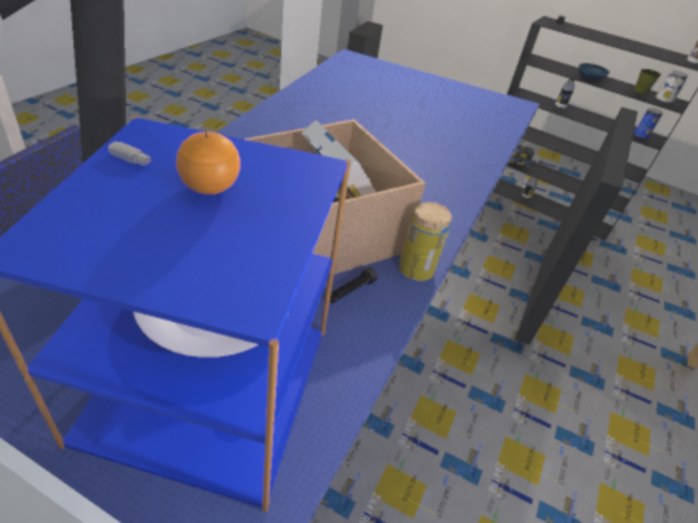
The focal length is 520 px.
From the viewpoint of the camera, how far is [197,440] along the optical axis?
2.338 ft

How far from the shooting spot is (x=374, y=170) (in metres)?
1.111

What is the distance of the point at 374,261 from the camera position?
106.1 centimetres

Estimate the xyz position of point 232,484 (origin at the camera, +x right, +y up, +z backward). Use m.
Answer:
(-0.155, -0.297, -0.674)

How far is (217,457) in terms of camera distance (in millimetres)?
698

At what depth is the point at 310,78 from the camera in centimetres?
169.1

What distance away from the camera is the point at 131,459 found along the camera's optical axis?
677 mm

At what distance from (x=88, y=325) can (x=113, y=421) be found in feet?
0.562

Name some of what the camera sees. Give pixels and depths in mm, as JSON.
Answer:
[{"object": "bolt", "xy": [354, 284], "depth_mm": 973}, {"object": "jar", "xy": [424, 240], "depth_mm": 966}, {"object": "plug", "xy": [128, 153], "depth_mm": 604}, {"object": "box", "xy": [335, 150], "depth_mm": 972}]

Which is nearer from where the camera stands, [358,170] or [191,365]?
[191,365]

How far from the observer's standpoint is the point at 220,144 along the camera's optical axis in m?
0.552

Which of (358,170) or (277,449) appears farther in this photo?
(358,170)

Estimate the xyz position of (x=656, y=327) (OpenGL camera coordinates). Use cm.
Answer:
(131.9, -28.8, -238.1)

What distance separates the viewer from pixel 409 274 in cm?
102.6

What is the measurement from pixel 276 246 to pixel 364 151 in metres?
0.642

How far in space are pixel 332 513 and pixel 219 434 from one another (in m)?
0.997

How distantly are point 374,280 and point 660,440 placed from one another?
1537 millimetres
